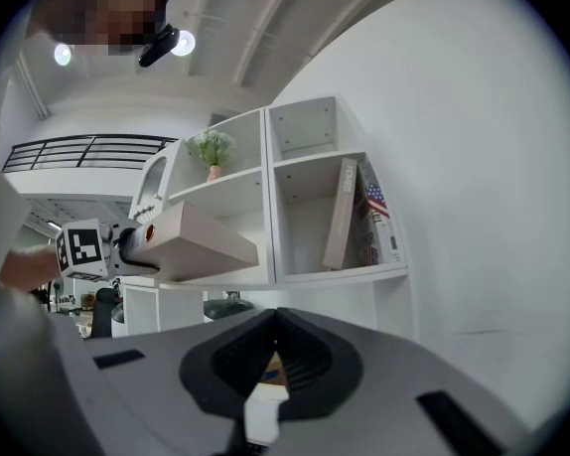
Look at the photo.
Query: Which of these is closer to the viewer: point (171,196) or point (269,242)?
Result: point (269,242)
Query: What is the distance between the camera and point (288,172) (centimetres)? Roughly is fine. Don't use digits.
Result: forty-two centimetres
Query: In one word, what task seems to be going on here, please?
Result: Shelving
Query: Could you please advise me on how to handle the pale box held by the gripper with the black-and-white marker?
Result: Keep a firm, steady grip on it and move it slowly so it doesn't bump the shelf dividers.
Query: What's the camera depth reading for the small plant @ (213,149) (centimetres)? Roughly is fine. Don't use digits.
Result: fifty-two centimetres
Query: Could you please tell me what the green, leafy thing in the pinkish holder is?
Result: It is a small plant in a pinkish vase or pot.
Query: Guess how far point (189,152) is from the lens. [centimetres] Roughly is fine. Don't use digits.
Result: fifty-nine centimetres
